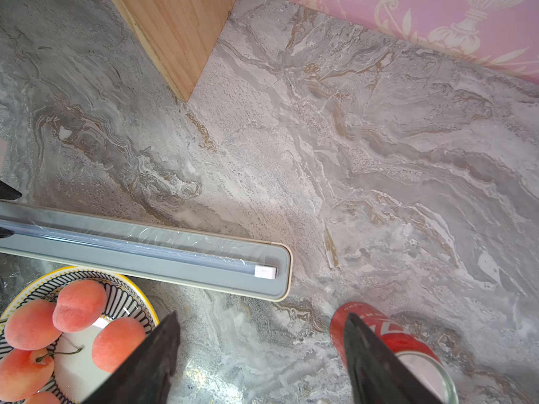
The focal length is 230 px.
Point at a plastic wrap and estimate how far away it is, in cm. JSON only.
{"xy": [245, 267], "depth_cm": 22.7}
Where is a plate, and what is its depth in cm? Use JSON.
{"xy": [76, 377], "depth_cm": 26.8}
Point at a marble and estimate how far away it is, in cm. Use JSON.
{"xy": [353, 146], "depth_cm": 30.8}
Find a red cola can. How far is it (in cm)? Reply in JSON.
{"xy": [413, 352], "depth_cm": 16.2}
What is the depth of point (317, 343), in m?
0.269
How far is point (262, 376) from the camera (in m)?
0.266
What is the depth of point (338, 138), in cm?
31.1
